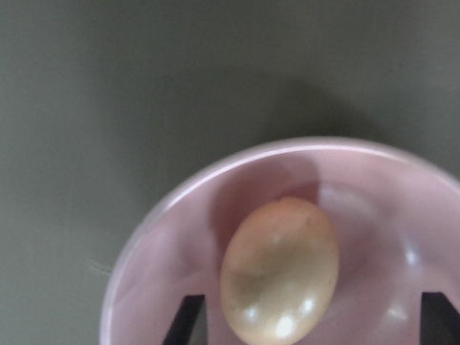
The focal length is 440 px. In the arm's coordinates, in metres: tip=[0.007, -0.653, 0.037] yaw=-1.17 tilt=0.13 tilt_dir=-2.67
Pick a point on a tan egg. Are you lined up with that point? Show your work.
Tan egg: at (279, 270)
Spot straight below the gripper: (311, 312)
Offset right in the picture ≈ -0.012 m
Offset up in the picture ≈ 0.018 m
Picture right, in the arm's axes = (cos(yaw), sin(yaw)) = (cos(-1.17), sin(-1.17)) = (0.390, -0.921)
Picture up, in the arm's axes = (-sin(yaw), cos(yaw)) = (0.921, 0.390)
Move = offset right × picture right + offset up × picture up = -0.012 × (0.390, -0.921) + 0.018 × (0.921, 0.390) = (0.012, 0.018) m
New position = tip + move = (0.007, -0.653) + (0.012, 0.018) = (0.019, -0.635) m
Length of the move = √(0.012² + 0.018²) = 0.022 m
Lined up (within 0.02 m)? 0.022 ≥ 0.02, so no
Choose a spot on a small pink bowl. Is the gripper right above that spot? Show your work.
Small pink bowl: at (428, 229)
Spot straight below the gripper: (311, 312)
Offset right in the picture ≈ 0.043 m
Offset up in the picture ≈ 0.029 m
Picture right, in the arm's axes = (cos(yaw), sin(yaw)) = (cos(-1.17), sin(-1.17)) = (0.390, -0.921)
Picture up, in the arm's axes = (-sin(yaw), cos(yaw)) = (0.921, 0.390)
Move = offset right × picture right + offset up × picture up = 0.043 × (0.390, -0.921) + 0.029 × (0.921, 0.390) = (0.043, -0.028) m
New position = tip + move = (0.007, -0.653) + (0.043, -0.028) = (0.050, -0.681) m
Length of the move = √(0.043² + (-0.028)²) = 0.051 m
Lined up (within 0.02 m)? 0.051 ≥ 0.02, so no
